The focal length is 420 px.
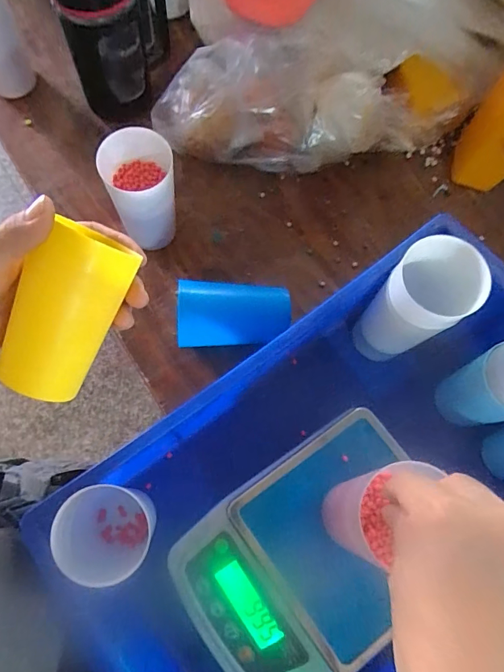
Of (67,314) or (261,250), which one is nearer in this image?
(67,314)

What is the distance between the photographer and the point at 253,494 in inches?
12.79

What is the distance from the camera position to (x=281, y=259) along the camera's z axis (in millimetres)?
477

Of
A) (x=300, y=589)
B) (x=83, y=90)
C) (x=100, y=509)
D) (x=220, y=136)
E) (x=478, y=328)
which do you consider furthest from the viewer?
(x=83, y=90)

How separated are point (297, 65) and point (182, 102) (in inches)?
5.18

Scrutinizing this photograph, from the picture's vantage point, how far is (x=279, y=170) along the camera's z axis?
508 mm

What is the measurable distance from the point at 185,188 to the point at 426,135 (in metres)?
0.292

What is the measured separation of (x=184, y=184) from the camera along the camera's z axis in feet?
1.659

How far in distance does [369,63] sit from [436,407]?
389 mm

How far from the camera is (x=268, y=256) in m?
0.478

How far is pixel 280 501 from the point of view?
325 millimetres

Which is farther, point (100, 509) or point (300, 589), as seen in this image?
point (100, 509)

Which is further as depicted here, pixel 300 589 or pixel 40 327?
pixel 300 589

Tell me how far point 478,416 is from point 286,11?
0.477 m

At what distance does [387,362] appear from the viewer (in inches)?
17.31

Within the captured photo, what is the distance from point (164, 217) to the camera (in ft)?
1.395

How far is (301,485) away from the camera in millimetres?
329

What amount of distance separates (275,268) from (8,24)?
0.418 metres

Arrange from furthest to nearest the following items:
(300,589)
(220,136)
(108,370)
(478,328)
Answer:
(108,370) → (220,136) → (478,328) → (300,589)

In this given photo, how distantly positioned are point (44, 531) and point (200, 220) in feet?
1.155

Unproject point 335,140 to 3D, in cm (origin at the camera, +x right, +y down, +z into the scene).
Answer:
(8.6, -20.2, 47.7)

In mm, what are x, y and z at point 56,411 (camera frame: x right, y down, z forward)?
(-633, 245, 1305)

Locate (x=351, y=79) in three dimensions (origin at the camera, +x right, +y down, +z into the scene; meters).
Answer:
(0.104, -0.269, 0.492)
